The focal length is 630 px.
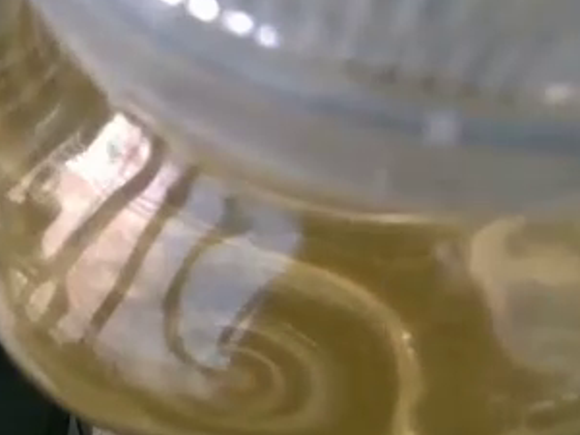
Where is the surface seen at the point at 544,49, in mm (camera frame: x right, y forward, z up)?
(79, 208, 53)

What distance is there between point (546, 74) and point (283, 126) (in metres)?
0.085

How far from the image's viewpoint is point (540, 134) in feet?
0.652

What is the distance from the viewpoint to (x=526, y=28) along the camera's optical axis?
0.684 ft

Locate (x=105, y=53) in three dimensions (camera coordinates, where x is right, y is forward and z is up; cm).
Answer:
(-5.9, 19.5, 5.3)

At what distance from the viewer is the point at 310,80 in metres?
0.197

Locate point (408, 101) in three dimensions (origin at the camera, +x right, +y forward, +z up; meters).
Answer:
(0.036, 0.198, 0.036)

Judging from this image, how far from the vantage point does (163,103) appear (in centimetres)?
19.1

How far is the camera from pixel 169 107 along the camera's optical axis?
19.1 centimetres

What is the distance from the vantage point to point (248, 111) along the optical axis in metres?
0.192

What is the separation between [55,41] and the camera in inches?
7.60

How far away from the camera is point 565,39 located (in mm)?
209

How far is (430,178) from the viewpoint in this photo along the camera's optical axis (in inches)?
7.42
